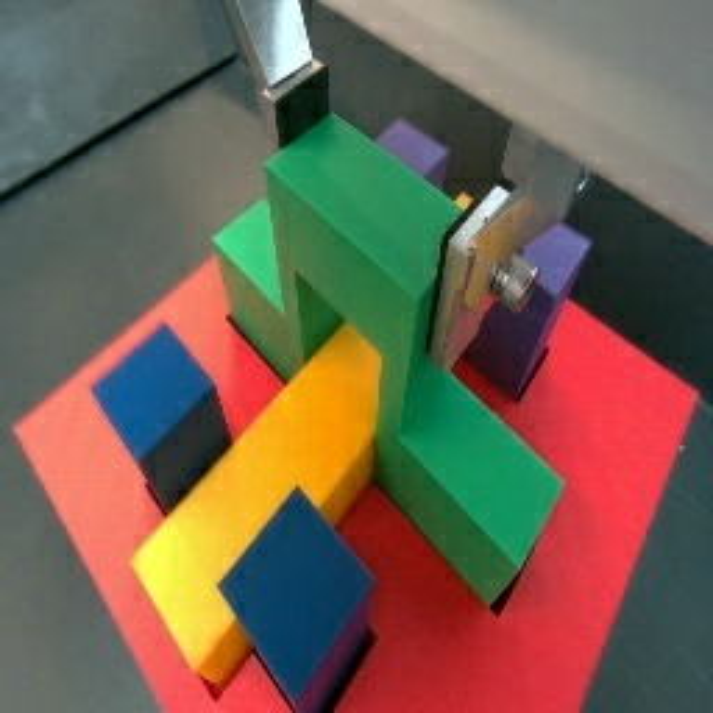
- quick q: the surface at 210,193 under 60 cm from the cam?
A. No
B. Yes
- B
- The surface at 190,580 and the surface at 630,430: how much farther off is the second one?
A. 16.4 cm
B. 5.7 cm
C. 27.9 cm
D. 9.7 cm
- B
- What is the distance between the camera and the surface at 380,594?
A. 7.8 cm
B. 23.8 cm
C. 16.4 cm
D. 11.3 cm
- C
- What's the camera's distance to the surface at 51,636?
A. 20.7 cm
B. 38.6 cm
- A
- Estimate how far the surface at 586,210 lies from the surface at 689,678 in the physical scene.
A. 35.5 cm
B. 64.4 cm
C. 19.6 cm
- C
- Could you estimate how far the surface at 689,678 is from the camera?
A. 19.9 cm
B. 11.0 cm
- A
